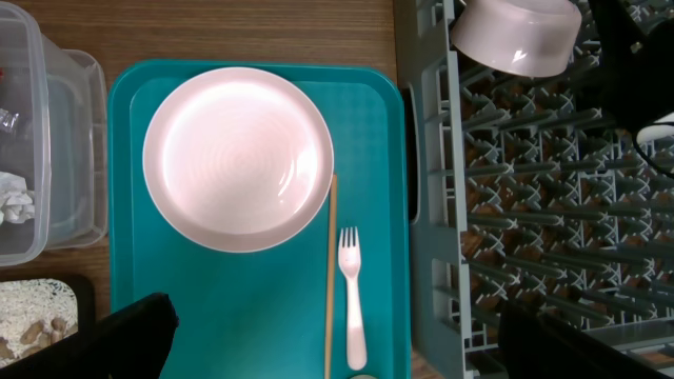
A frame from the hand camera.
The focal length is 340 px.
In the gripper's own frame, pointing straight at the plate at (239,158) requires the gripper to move down.
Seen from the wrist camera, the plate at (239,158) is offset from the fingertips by 103 mm to the left.
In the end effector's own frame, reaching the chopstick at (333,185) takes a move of 5 mm to the left, 89 mm down and 269 mm forward.
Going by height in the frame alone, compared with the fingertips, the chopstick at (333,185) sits higher.
